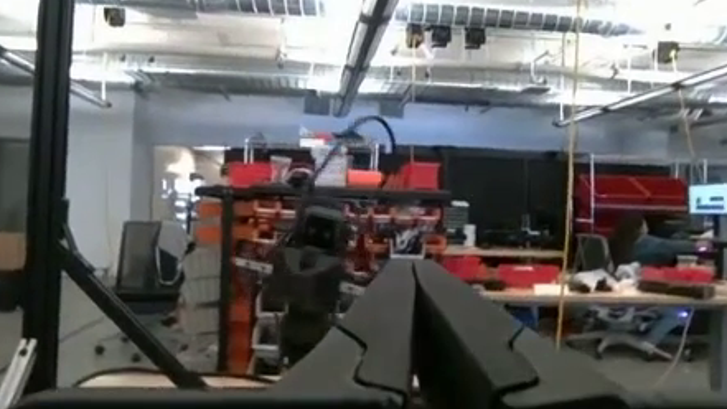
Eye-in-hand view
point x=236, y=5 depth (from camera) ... 3.68 meters
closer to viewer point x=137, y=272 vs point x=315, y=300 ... Point x=315, y=300
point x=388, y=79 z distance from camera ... 4.86 meters
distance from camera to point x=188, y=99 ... 5.06 meters
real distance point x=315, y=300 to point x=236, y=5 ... 3.53 meters
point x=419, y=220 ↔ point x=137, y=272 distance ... 2.20 meters
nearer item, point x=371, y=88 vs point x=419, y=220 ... Point x=419, y=220
